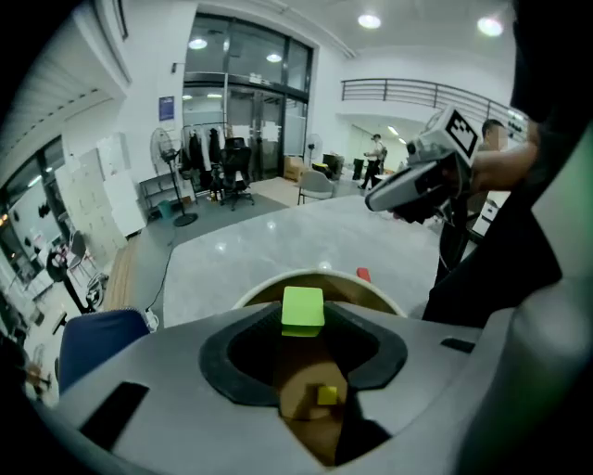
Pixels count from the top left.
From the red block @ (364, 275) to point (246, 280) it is 0.33m.
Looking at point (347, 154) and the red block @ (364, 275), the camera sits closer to the red block @ (364, 275).
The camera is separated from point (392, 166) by 5.62m.
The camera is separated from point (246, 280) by 0.35m.
